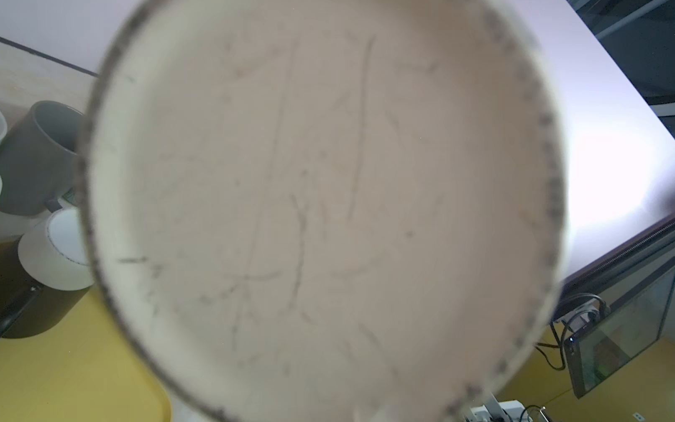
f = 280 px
Question: Depth reading at point [620, 79]?
A: 33.8 centimetres
B: 63.2 centimetres
Answer: B

Question: Point [651, 122]: how much farther than point [127, 414]?
A: 68.3 centimetres
B: 32.1 centimetres
C: 99.7 centimetres
D: 46.8 centimetres
Answer: B

Question: What's the range from the camera to point [72, 364]?
A: 54.5 centimetres
B: 100.7 centimetres
C: 29.5 centimetres
D: 186.2 centimetres
Answer: C

Question: Point [615, 205]: more than 31 centimetres from the lens or not?
A: Yes
B: No
Answer: A

